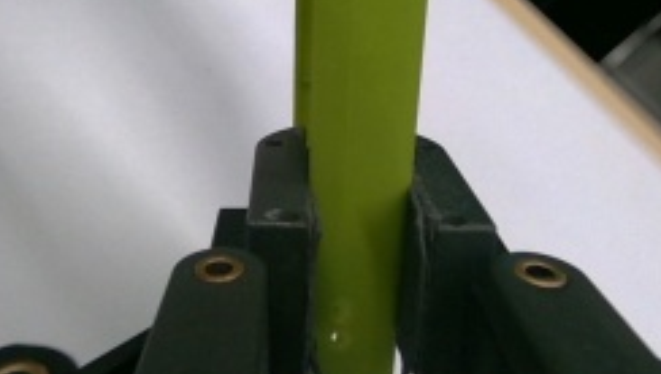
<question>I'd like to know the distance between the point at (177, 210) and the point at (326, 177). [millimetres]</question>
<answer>115</answer>
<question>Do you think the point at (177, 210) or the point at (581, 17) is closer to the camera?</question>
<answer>point at (177, 210)</answer>
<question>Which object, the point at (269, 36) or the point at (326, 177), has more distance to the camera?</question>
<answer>point at (269, 36)</answer>
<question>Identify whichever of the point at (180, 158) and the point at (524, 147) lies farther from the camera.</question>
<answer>point at (524, 147)</answer>
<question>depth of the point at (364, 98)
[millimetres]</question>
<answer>77</answer>
